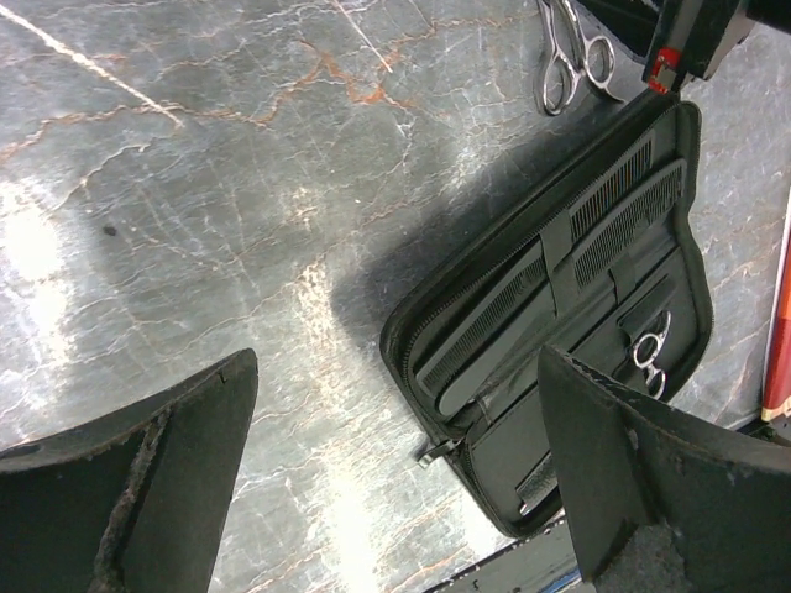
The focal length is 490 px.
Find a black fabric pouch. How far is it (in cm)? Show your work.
Pixel: (588, 266)
Endpoints: (422, 464), (695, 191)
Size in the image = sqrt((695 - 422)^2 + (464 - 191)^2) = 386 px
Real size ≈ 23.4 cm
Distance = focal length * real size / size in the image = 490 * 23.4 / 386 = 29.7 cm
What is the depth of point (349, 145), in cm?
20.9
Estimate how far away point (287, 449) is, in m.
0.235
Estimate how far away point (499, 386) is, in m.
0.277
